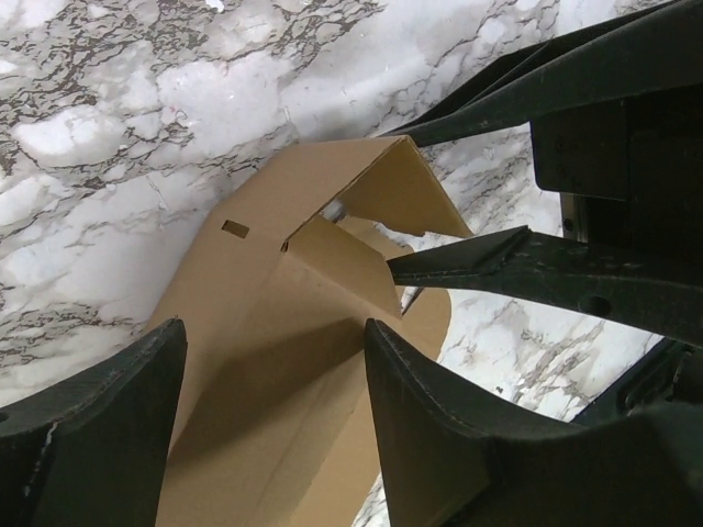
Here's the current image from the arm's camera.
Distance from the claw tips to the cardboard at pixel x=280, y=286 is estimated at 2 centimetres.
